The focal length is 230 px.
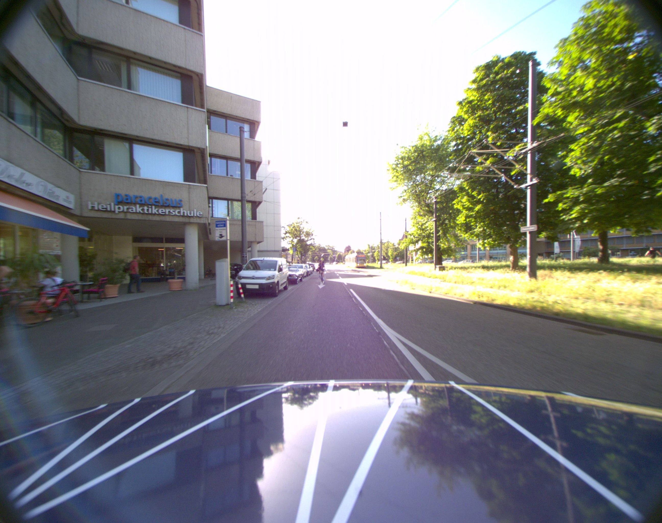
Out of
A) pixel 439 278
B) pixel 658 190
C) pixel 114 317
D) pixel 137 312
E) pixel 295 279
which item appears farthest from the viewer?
pixel 439 278

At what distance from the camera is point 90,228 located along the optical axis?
12.4 m

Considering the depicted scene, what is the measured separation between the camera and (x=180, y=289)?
12.1 m

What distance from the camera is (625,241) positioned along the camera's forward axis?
188 ft

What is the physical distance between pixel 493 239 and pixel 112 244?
2674 centimetres

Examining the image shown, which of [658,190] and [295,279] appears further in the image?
[295,279]

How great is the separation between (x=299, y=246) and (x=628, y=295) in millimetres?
59272

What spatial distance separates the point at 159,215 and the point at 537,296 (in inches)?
682

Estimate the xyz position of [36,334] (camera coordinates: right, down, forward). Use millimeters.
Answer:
(-6773, 1609, 5318)

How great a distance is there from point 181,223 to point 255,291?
222 inches

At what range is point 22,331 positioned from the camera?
5373 mm

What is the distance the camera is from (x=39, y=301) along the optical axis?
5814mm

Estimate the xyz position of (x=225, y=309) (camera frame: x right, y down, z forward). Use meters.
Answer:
(-3.61, 1.53, 7.81)

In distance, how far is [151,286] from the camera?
15344mm

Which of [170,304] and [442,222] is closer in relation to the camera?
[170,304]

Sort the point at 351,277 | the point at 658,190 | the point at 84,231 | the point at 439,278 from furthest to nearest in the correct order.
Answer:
the point at 351,277 → the point at 439,278 → the point at 658,190 → the point at 84,231

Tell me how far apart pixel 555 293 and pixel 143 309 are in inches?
628

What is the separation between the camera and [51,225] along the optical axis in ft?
21.3

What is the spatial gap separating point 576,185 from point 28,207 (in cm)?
2263

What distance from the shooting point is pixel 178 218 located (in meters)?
11.6

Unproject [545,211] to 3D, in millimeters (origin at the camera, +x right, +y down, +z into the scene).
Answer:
(12566, -3115, 13718)

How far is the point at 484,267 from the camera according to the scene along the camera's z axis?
22.6 m

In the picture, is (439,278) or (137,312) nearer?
(137,312)
